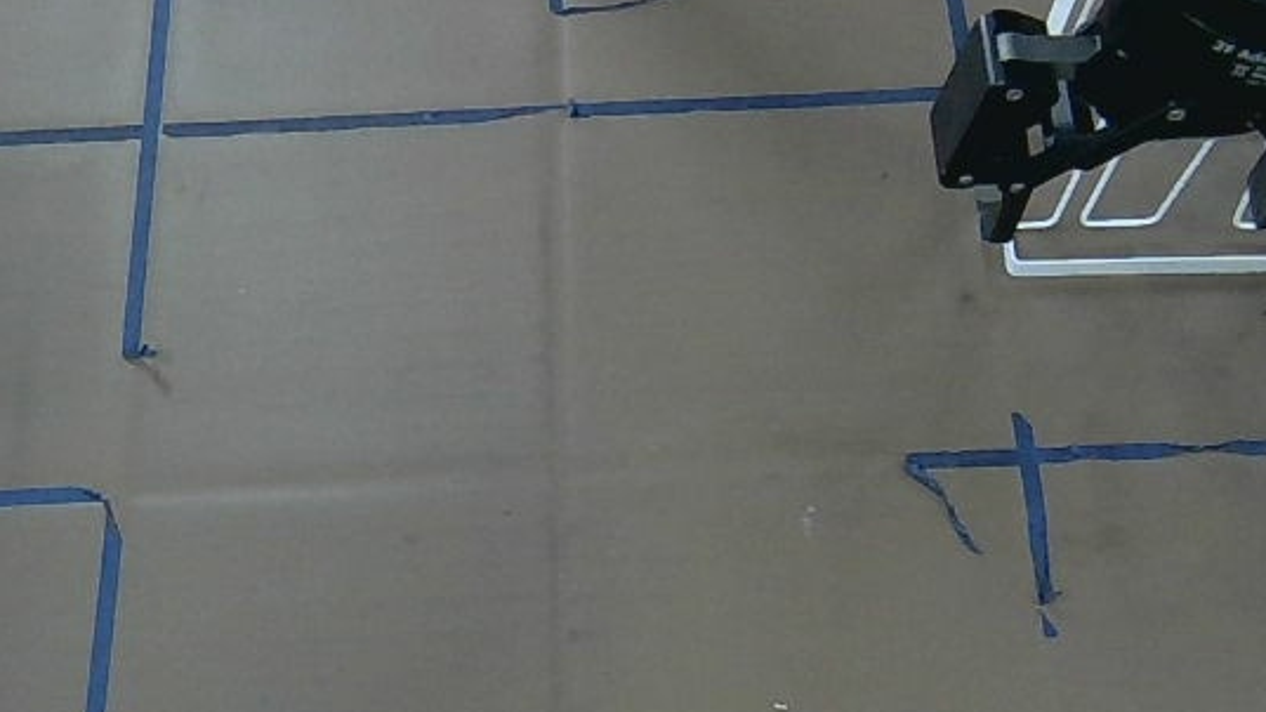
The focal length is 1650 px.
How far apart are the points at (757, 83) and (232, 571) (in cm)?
42.6
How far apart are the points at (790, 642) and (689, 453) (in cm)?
11.8
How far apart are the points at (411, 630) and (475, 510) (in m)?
0.07
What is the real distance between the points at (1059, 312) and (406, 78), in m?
0.41
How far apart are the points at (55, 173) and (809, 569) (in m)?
0.51
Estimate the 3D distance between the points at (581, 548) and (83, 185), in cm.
38.2
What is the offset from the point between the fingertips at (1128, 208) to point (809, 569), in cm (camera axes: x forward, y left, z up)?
27.5, 6.5, -13.8
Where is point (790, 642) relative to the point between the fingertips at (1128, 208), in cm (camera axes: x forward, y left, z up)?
26.2, 7.7, -17.5
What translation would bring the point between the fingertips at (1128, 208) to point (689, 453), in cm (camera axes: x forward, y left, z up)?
30.7, 12.4, -7.7
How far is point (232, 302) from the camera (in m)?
0.94
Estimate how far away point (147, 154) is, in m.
0.99
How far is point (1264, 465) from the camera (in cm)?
86.4
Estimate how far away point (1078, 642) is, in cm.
83.1
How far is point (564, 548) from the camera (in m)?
0.87
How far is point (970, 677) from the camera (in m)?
0.83
